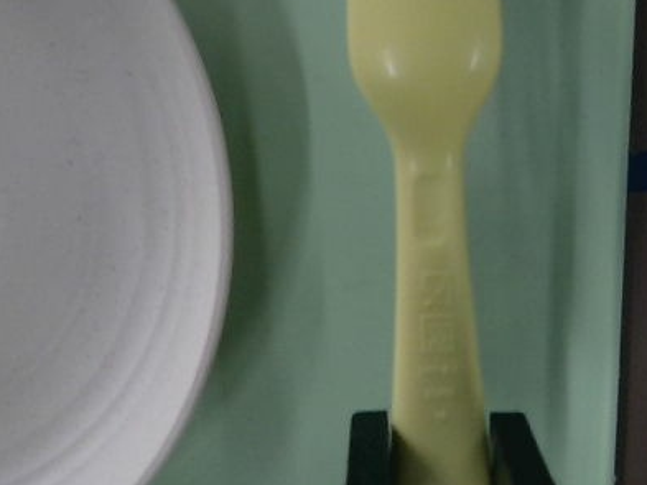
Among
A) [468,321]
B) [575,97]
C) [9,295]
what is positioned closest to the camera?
[468,321]

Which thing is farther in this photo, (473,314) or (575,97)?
(575,97)

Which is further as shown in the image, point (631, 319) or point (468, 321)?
point (631, 319)

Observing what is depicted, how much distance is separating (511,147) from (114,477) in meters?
0.124

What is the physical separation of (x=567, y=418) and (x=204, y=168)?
111 millimetres

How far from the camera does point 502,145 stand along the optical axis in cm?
18.5

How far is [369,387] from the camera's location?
20.1 centimetres

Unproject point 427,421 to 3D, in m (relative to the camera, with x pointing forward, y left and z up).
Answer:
(0.146, -0.020, -0.034)

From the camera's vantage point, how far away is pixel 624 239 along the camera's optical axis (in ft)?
0.614

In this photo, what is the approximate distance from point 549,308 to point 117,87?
0.393 ft

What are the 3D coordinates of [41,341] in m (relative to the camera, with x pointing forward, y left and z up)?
(0.204, 0.072, -0.025)

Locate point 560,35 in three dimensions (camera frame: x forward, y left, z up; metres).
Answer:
(0.179, -0.057, 0.050)

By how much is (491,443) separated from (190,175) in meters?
0.089

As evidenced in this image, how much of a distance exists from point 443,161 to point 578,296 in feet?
0.211

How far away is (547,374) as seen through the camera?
19.5 cm

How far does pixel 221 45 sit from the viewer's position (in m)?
0.188

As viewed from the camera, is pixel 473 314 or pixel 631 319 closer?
pixel 473 314

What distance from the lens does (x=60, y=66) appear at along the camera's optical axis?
18.9cm

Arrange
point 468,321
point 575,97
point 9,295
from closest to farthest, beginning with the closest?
point 468,321 < point 575,97 < point 9,295

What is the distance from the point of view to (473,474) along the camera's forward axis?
14.5 cm

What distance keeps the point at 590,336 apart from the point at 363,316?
0.058 metres

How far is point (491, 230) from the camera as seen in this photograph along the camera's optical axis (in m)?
0.190

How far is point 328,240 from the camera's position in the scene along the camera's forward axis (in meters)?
0.195
